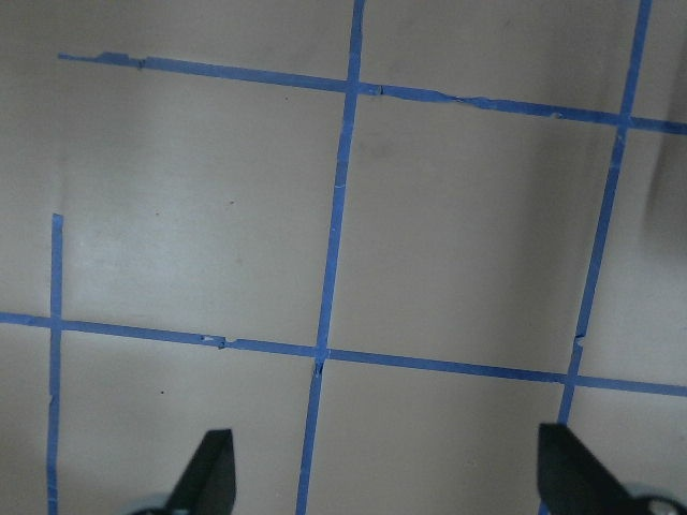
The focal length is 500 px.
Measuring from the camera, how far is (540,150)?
44.9 cm

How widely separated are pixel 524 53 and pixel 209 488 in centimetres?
43.5

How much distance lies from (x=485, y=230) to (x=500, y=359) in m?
0.129

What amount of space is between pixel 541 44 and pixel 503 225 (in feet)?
0.531

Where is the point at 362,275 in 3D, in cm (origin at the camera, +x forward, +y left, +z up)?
(47.0, -1.2, -2.0)

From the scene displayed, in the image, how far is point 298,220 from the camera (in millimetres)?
462

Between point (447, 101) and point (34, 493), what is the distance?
22.44 inches

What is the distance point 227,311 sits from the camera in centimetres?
47.7

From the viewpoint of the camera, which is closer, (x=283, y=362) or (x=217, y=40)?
(x=217, y=40)

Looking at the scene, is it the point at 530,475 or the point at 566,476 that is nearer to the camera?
the point at 566,476

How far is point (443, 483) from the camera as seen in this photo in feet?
1.657

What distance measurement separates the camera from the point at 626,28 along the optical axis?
0.431 m

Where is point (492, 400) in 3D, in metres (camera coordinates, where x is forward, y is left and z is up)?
(0.489, -0.140, -0.145)

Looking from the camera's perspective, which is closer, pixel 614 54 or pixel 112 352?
pixel 614 54

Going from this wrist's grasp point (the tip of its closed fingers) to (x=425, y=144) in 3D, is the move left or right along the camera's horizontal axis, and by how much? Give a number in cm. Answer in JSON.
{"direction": "right", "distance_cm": 5.8}

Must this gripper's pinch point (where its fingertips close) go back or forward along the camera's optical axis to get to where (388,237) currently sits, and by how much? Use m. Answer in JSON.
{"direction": "forward", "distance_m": 0.304}

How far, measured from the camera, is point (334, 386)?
1.603ft

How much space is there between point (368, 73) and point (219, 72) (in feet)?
0.434

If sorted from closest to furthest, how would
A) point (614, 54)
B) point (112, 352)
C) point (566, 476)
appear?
point (566, 476) < point (614, 54) < point (112, 352)

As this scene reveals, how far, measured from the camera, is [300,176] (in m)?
0.455

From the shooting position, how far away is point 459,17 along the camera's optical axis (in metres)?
0.431

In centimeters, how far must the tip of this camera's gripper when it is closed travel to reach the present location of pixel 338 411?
34.8

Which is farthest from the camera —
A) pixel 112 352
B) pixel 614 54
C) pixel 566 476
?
pixel 112 352

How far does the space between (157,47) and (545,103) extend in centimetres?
34.8

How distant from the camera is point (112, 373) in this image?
0.489m

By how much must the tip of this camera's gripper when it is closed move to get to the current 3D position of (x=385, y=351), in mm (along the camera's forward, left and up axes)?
(323, -24, -35)

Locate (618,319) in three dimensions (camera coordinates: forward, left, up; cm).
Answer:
(47.4, -25.8, -6.2)
